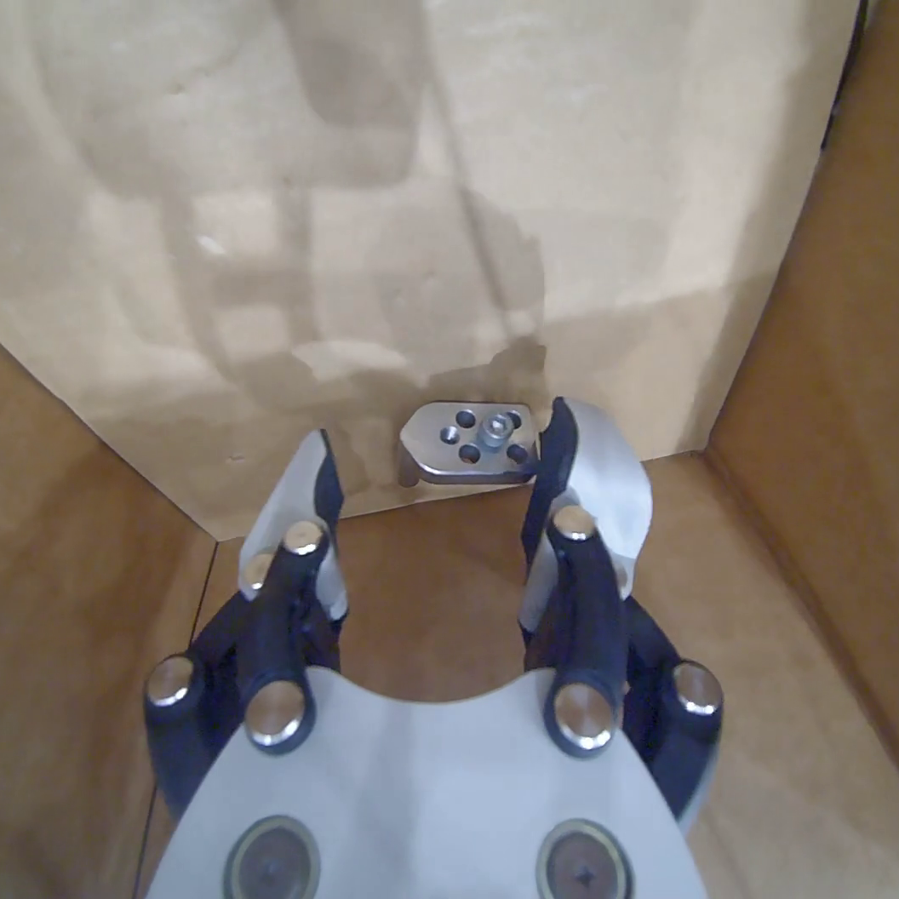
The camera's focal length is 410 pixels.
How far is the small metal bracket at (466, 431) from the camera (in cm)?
12.8
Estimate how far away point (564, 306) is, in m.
0.110
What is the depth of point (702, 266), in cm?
10.5
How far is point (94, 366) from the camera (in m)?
0.111
